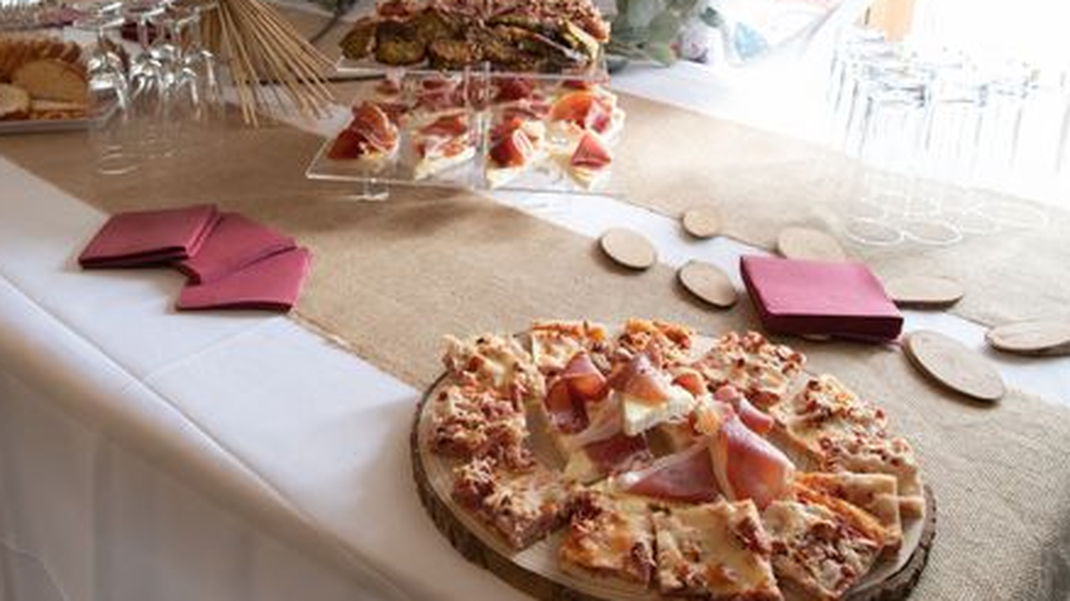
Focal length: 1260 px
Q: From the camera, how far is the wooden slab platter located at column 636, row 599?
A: 80.5 cm from the camera.
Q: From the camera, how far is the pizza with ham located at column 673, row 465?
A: 88.5 cm from the camera.
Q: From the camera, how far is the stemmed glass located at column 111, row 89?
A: 143.4 cm from the camera.
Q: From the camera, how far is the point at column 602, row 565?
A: 81.7 cm from the camera.
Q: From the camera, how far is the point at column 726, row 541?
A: 82.8 cm from the camera.
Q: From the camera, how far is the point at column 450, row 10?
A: 135.7 cm from the camera.
